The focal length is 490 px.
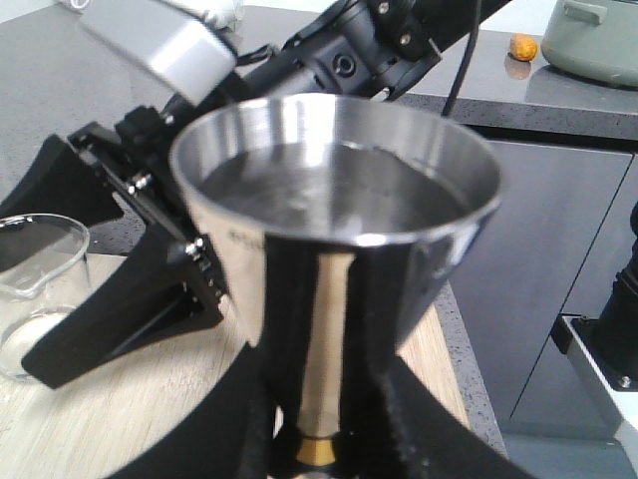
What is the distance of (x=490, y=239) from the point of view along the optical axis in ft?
2.89

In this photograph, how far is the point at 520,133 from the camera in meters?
0.78

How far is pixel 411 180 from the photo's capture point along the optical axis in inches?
3.61

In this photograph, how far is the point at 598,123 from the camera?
75.8 centimetres

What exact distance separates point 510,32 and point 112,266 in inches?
48.61

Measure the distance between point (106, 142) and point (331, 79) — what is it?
12.3 cm

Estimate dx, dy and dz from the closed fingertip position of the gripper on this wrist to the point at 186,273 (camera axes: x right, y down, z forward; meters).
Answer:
(-0.053, -0.011, 0.082)

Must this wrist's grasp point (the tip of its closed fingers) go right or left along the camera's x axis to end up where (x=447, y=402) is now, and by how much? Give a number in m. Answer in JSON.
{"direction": "right", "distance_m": 0.061}

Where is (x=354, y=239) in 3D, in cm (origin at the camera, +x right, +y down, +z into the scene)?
(0.4, 0.2, 5.3)

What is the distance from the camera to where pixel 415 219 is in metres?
0.09

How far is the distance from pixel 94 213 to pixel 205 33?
5.52 inches

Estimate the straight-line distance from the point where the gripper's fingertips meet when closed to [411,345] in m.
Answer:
0.16

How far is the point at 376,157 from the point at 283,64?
0.579ft

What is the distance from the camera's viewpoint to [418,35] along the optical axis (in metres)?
0.27

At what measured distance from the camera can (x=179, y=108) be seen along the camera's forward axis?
0.23 meters

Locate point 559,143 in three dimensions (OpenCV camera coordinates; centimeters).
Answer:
(38.1, -12.1, 78.6)

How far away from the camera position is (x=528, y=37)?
997 millimetres

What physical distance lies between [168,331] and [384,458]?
0.546ft

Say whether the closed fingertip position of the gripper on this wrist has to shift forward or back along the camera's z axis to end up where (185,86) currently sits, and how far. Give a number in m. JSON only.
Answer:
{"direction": "forward", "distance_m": 0.059}

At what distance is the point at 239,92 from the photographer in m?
0.24

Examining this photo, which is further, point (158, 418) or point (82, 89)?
point (82, 89)

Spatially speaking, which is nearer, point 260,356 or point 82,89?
point 260,356

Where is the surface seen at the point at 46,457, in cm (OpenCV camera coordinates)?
(-10.6, 9.2, 19.1)

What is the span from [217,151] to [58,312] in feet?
0.61

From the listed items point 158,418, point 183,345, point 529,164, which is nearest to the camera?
point 158,418

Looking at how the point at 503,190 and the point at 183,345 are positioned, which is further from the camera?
the point at 183,345

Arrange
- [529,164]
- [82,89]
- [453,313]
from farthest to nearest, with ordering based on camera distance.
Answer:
[529,164] > [82,89] > [453,313]
